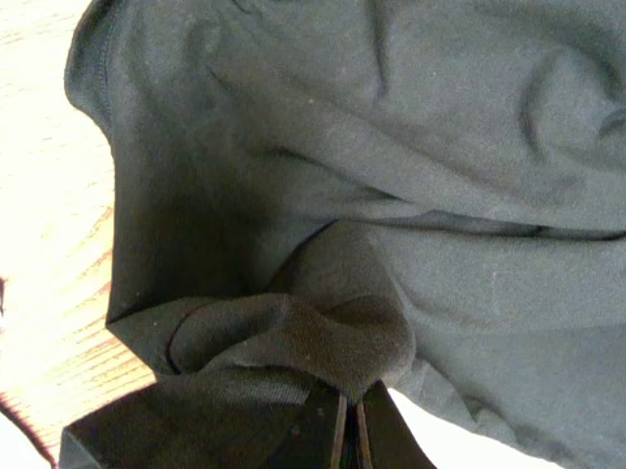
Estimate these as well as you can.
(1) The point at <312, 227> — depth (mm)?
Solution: The depth is 230 millimeters.
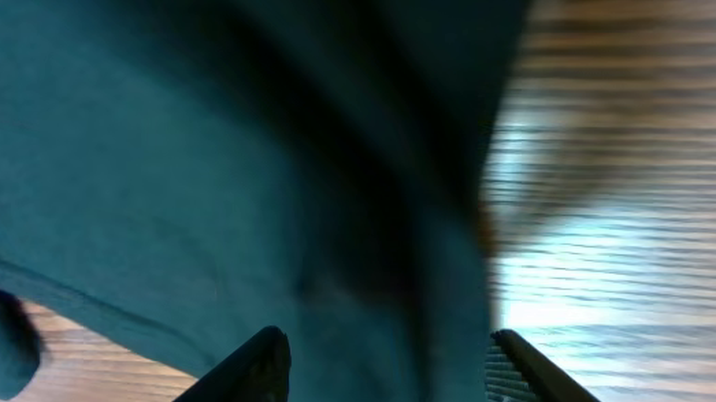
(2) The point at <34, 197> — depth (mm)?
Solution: The depth is 160 millimeters.
